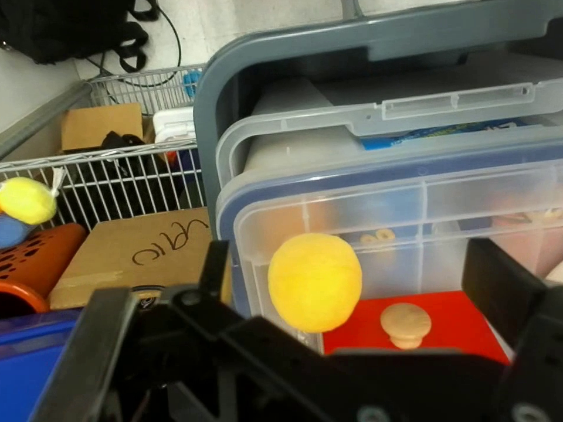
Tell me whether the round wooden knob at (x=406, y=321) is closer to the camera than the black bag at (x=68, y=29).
Yes.
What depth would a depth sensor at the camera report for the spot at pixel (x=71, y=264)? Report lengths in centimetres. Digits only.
63.2
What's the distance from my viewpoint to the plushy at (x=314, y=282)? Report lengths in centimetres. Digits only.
27.6
